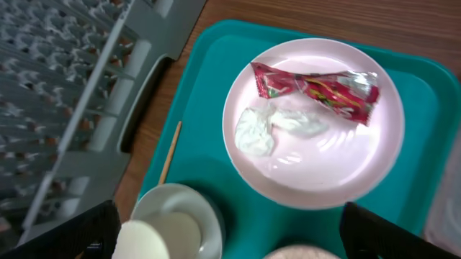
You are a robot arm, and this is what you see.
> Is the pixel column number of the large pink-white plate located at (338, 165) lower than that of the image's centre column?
No.
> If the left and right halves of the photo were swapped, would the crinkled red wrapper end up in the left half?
Yes.
